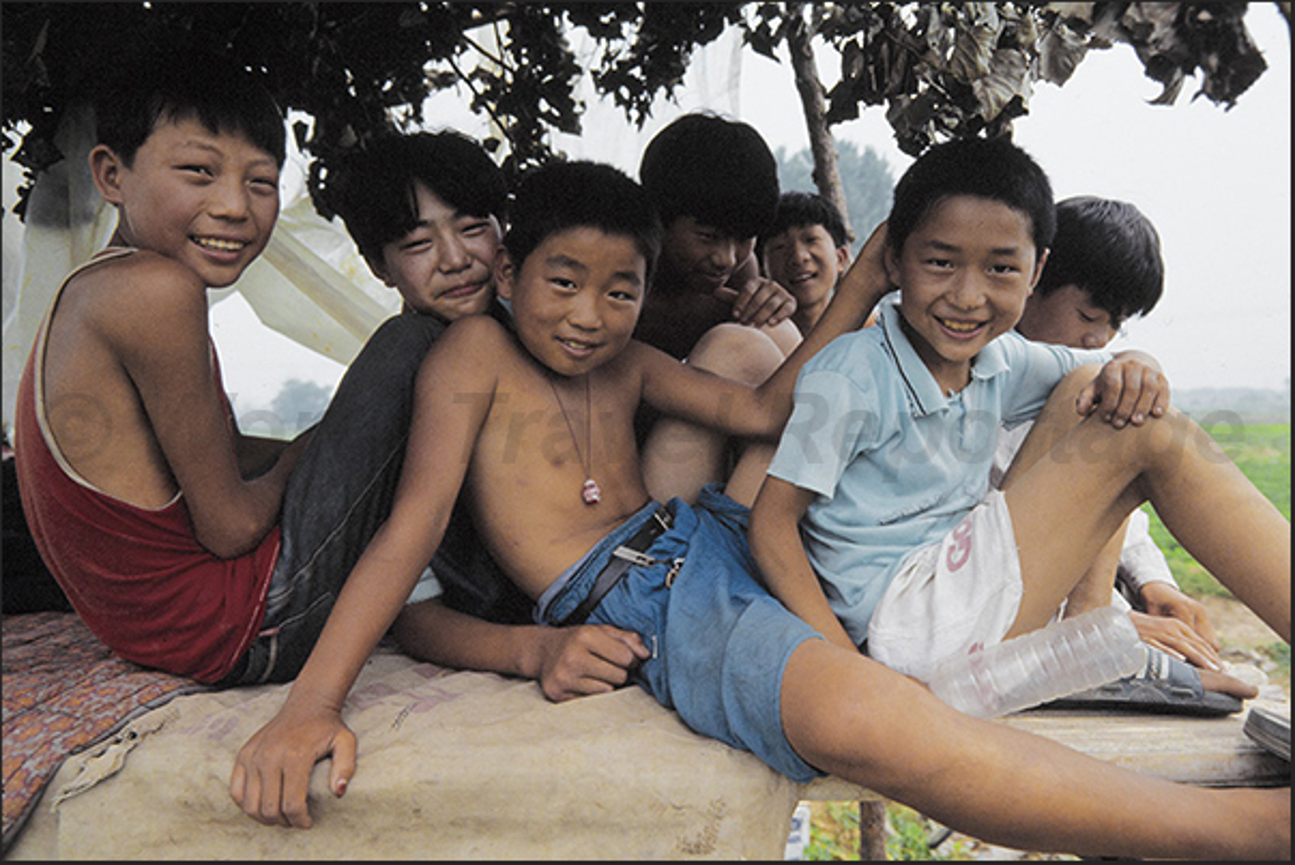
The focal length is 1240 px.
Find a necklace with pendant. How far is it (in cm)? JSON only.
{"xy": [589, 481], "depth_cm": 147.8}
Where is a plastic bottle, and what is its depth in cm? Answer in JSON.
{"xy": [1042, 664], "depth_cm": 133.6}
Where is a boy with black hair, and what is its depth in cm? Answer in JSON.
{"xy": [166, 415], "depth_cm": 129.0}
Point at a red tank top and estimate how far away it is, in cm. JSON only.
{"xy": [134, 556], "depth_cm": 132.6}
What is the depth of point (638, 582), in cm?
141.2
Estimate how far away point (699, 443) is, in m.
1.61
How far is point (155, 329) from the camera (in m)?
1.26
